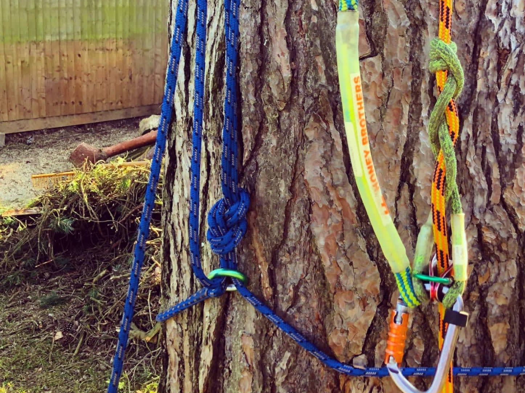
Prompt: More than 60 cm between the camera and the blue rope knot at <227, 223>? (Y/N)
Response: Y.

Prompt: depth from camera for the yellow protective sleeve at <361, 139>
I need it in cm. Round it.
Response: Around 94 cm.

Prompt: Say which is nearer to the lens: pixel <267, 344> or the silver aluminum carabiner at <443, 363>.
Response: The silver aluminum carabiner at <443, 363>.

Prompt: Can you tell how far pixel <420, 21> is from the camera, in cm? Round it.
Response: Around 100 cm.

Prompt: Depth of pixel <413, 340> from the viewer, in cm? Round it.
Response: Around 104 cm.

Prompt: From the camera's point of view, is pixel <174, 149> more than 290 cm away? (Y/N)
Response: N.

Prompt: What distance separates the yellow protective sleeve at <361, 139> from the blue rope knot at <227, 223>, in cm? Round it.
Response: Around 23 cm.

